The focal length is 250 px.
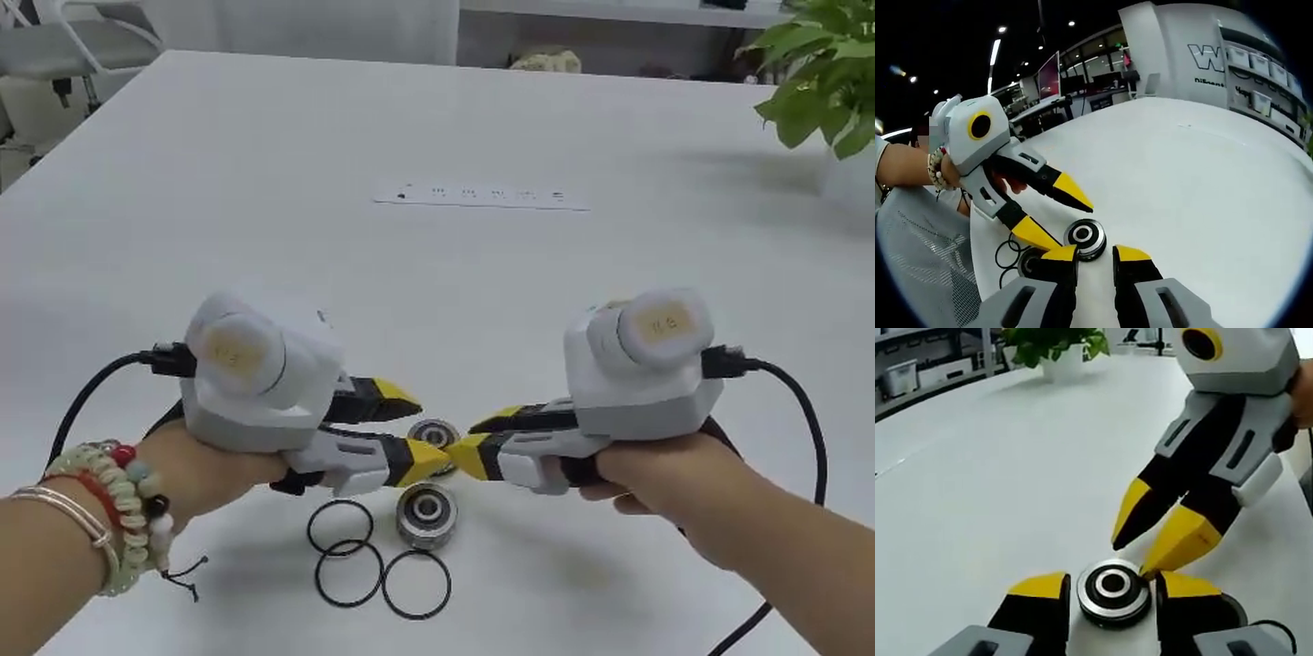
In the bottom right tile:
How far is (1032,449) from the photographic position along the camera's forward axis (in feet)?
1.088

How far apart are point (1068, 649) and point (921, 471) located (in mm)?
322

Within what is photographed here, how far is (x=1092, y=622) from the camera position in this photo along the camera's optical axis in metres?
0.134

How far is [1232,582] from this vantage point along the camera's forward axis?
5.62 inches

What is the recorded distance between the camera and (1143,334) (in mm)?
1761

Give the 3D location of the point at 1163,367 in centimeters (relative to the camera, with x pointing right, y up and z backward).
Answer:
(31.9, 57.7, -100.6)

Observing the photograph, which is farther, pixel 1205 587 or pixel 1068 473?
pixel 1068 473

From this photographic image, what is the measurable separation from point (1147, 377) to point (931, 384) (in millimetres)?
2105

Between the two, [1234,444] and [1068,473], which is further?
[1068,473]

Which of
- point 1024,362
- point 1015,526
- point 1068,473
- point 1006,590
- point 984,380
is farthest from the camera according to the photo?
point 984,380

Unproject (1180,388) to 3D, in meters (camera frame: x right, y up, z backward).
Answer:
(0.241, 0.290, -0.619)

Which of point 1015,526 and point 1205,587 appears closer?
point 1205,587

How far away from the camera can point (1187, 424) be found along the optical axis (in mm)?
159

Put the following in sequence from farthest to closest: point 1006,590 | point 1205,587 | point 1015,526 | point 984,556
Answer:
point 1015,526
point 984,556
point 1006,590
point 1205,587

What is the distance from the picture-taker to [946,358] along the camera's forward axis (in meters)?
2.093

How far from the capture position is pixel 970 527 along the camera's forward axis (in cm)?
20.6

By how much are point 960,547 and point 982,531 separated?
26 mm

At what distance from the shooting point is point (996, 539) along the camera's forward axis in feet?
0.638

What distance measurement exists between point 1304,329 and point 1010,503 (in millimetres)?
6428

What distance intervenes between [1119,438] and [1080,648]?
0.933 ft

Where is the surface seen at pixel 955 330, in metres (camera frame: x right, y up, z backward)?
(-1.517, 1.580, -1.838)

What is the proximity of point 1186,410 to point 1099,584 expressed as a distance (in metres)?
0.136

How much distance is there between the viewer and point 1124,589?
5.14 inches
